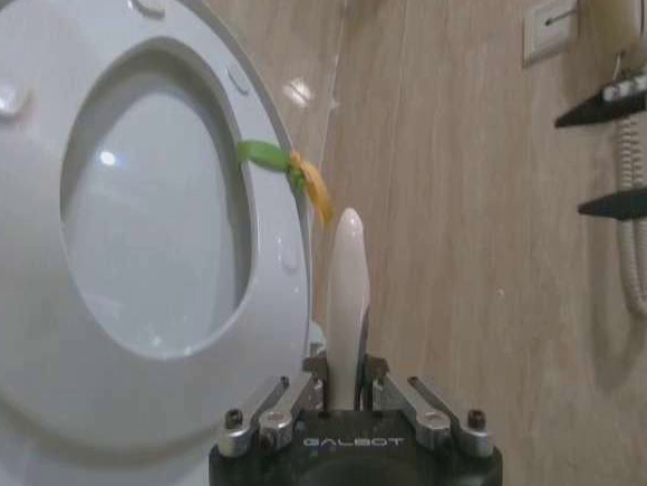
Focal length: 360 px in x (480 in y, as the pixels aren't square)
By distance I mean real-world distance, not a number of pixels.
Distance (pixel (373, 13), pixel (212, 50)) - 0.75 meters
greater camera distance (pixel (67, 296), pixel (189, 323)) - pixel (189, 323)
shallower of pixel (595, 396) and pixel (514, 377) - pixel (595, 396)
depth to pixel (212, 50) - 0.51 meters
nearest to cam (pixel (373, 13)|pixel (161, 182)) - pixel (161, 182)
